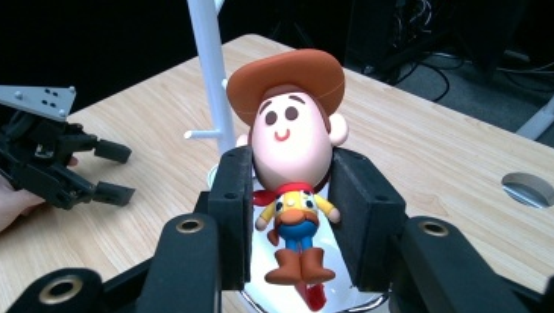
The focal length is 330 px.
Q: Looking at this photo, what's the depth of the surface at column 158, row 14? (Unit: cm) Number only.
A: 103.7
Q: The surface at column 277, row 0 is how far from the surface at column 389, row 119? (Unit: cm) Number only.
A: 118.4
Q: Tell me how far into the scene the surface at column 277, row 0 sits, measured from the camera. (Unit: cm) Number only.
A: 144.4
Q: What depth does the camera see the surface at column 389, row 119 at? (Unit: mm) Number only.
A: 450
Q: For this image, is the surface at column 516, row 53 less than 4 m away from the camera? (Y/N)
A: Y.
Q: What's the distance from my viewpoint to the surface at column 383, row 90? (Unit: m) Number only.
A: 0.499
